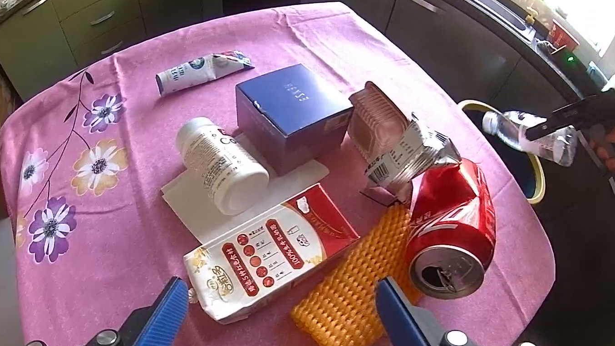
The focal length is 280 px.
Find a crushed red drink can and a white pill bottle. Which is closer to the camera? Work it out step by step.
Crushed red drink can: at (451, 244), depth ≈ 14.8 cm
White pill bottle: at (234, 180), depth ≈ 19.5 cm
Depths: 14.8 < 19.5
Closer: crushed red drink can
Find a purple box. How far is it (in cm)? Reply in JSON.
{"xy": [295, 117], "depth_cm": 21.5}
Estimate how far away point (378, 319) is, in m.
0.177
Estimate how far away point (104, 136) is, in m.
0.268
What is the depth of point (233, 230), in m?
0.192
